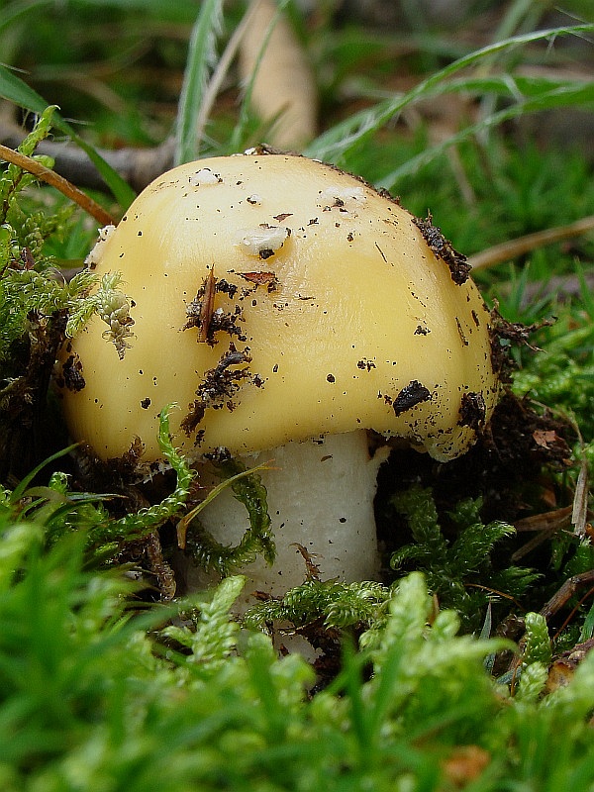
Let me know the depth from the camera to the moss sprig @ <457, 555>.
147 mm
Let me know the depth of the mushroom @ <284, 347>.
129 mm
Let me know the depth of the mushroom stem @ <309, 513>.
145 mm
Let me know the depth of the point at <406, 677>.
104 mm
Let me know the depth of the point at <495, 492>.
157 mm
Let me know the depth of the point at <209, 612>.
119 mm
